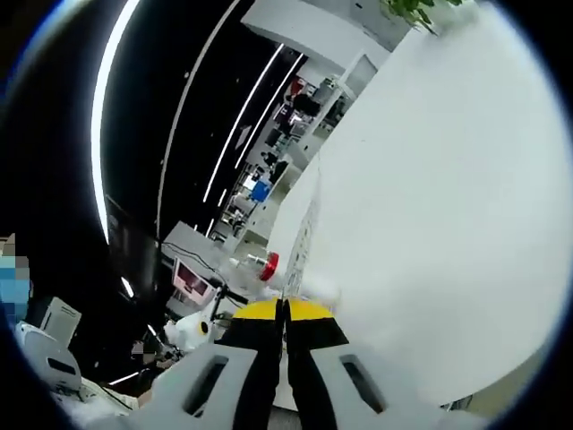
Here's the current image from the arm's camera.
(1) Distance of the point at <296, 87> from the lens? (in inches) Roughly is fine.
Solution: 175 in.
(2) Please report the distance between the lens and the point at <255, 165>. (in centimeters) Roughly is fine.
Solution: About 529 cm from the camera.
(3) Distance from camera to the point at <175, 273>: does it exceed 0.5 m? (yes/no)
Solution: Yes
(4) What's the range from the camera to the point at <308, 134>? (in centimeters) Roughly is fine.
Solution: 242 cm.
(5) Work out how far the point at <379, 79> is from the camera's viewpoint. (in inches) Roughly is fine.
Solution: It's roughly 25 in from the lens.
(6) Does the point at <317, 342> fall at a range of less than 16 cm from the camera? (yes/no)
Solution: Yes
